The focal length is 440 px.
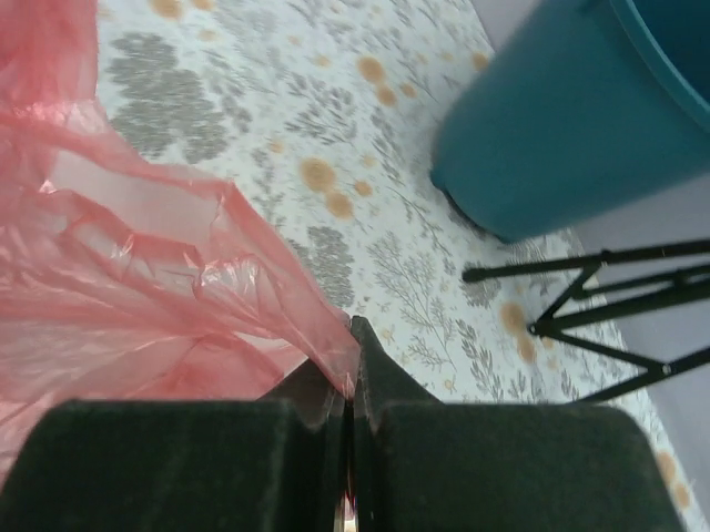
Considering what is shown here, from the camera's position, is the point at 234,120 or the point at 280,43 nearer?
the point at 234,120

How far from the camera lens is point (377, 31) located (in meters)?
0.579

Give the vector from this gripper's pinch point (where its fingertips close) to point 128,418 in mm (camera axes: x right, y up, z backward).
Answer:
(-16, 8, 116)

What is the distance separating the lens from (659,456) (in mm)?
563

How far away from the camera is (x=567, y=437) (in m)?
0.032

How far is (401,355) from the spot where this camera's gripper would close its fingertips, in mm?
314

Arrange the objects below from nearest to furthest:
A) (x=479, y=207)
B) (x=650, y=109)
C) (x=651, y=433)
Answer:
(x=650, y=109), (x=479, y=207), (x=651, y=433)

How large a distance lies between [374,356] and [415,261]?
0.393 metres

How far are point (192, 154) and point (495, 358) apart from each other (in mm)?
392

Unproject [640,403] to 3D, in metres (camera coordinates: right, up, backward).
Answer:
(0.381, -0.178, -0.576)

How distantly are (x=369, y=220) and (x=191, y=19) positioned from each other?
0.954 ft

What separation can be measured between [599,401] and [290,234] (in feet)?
1.167

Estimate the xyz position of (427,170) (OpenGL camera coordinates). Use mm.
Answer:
(90, 125, -542)

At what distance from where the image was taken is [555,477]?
0.030m

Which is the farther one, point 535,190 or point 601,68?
point 535,190

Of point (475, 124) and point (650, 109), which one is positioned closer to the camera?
point (650, 109)

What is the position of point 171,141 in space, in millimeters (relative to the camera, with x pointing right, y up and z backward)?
(-177, 125, -418)

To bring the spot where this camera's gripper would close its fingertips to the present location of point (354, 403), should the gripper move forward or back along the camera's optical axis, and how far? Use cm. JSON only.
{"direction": "back", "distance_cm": 7.1}

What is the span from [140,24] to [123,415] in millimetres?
525

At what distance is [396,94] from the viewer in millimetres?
558

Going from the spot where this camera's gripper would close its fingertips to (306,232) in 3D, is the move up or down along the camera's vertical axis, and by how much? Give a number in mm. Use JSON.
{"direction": "up", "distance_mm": 59}

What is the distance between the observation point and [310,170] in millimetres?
472

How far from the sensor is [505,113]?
0.409 metres

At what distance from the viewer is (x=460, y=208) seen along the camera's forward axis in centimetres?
52.2

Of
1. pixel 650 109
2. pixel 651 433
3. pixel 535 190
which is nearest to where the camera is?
pixel 650 109

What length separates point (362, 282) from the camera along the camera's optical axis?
45.8cm

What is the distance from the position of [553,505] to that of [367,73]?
0.583 m
